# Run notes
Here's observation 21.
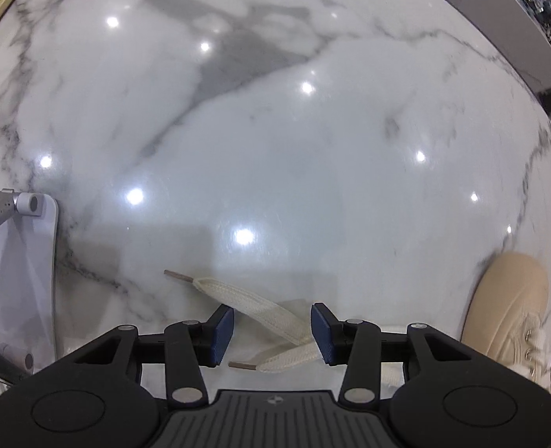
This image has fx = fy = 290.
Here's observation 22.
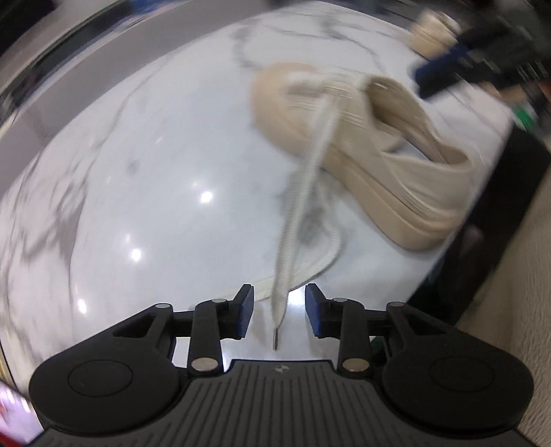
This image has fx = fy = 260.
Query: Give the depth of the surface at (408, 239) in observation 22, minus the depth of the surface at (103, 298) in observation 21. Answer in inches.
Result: 1.7in.
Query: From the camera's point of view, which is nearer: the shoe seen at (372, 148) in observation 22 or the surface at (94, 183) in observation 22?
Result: The shoe seen at (372, 148) in observation 22.
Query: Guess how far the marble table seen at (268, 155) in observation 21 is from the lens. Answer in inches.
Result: About 7.0in.
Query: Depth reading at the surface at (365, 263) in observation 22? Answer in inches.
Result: About 8.0in.
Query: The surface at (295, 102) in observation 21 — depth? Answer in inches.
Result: About 7.4in.
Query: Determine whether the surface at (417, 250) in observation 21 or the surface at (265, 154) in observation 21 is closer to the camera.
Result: The surface at (265, 154) in observation 21.
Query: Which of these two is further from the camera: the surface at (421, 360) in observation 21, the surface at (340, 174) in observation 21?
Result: The surface at (340, 174) in observation 21.
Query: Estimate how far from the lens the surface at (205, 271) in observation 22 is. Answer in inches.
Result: About 8.0in.
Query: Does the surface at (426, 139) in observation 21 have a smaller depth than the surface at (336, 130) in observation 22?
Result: No.
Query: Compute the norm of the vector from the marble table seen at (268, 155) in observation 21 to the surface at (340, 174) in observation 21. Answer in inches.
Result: About 2.0in.
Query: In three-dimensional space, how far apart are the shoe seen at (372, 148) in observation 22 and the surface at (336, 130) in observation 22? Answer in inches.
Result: About 1.3in.
